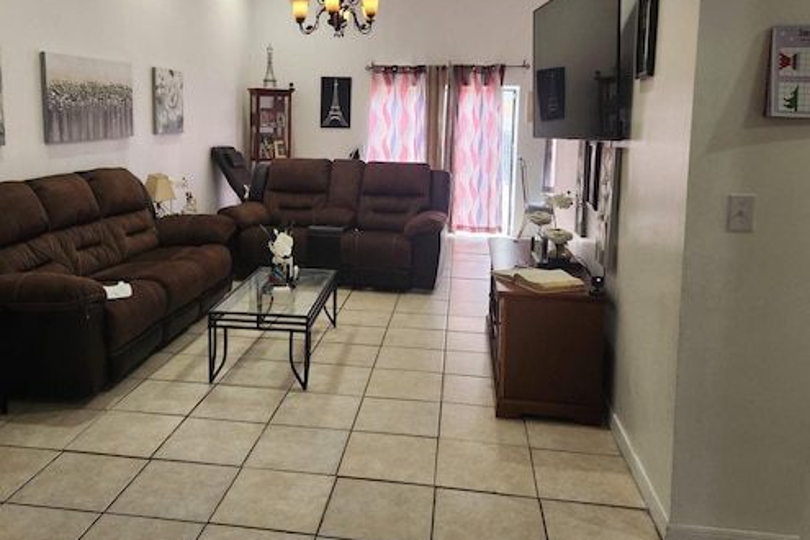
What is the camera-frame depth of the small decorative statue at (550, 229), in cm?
354.5
